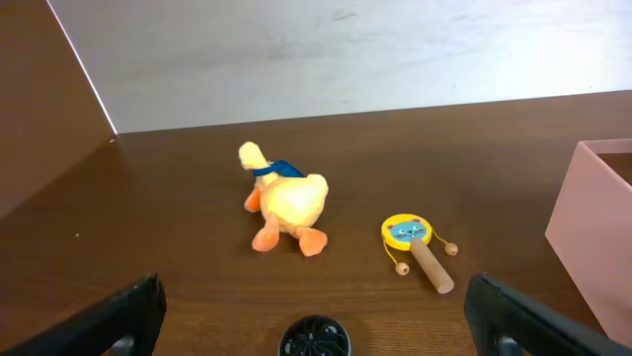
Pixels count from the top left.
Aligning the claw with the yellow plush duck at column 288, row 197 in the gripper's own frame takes 3 cm left and 9 cm down.
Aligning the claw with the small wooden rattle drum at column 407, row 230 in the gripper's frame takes 9 cm right and 12 cm down.
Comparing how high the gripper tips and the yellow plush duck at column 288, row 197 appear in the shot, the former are lower.
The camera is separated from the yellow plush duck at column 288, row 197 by 34 cm.
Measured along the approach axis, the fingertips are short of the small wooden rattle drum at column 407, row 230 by 20 cm.
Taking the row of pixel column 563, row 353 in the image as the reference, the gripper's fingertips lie above it.
